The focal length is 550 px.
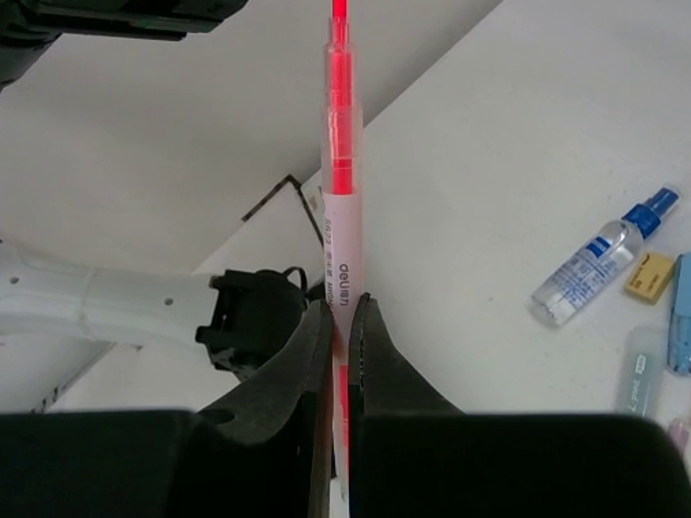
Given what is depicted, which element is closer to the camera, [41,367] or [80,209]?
[80,209]

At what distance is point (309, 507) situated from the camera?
6.6cm

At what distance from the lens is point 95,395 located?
806mm

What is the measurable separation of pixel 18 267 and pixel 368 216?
33.7cm

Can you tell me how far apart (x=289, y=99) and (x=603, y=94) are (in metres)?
0.364

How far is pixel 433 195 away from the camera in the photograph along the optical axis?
0.560 metres

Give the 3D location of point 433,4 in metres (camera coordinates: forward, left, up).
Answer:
(0.653, -0.108, 0.313)

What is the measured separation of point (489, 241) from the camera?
487 millimetres

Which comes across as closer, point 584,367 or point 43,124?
point 584,367

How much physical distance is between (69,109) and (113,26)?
0.509m

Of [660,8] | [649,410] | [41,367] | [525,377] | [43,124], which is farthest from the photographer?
[41,367]

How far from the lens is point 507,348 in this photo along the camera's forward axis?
0.428 meters

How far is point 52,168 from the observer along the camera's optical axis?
0.631 meters

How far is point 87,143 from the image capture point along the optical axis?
62.7 centimetres

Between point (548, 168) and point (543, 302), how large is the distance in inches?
5.77

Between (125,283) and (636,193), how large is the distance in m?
0.413

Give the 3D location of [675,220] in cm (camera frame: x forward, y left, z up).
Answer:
(38.9, -24.4, 2.8)

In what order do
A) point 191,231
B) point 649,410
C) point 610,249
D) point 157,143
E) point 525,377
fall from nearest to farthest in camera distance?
point 649,410 < point 610,249 < point 525,377 < point 157,143 < point 191,231

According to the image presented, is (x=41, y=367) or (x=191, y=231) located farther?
(x=41, y=367)

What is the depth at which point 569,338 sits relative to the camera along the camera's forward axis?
399mm

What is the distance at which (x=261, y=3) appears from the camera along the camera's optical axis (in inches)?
23.31

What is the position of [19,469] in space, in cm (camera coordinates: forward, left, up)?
(3.3, 1.9, -1.2)

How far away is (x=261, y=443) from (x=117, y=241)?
73.6 centimetres
